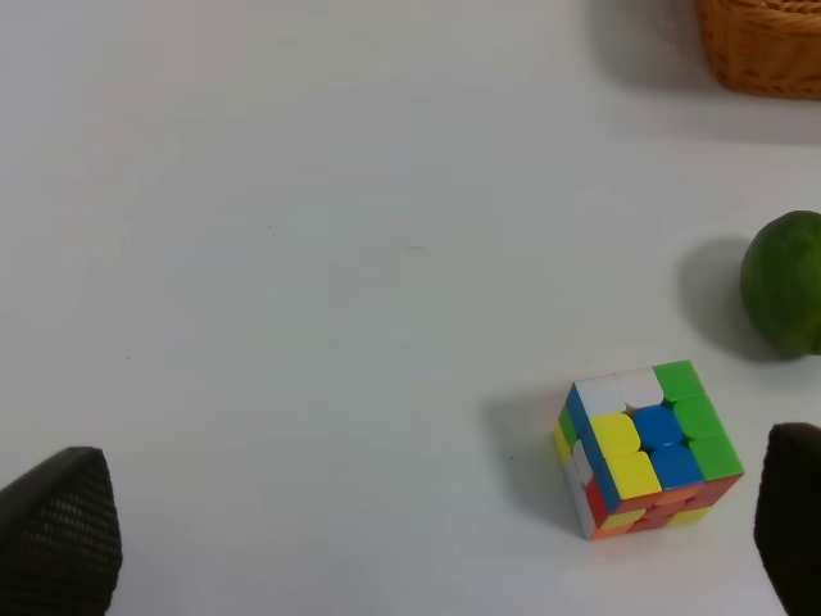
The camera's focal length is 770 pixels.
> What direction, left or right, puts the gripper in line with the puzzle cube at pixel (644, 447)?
Right.
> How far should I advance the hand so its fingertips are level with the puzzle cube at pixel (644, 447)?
0.135 metres.
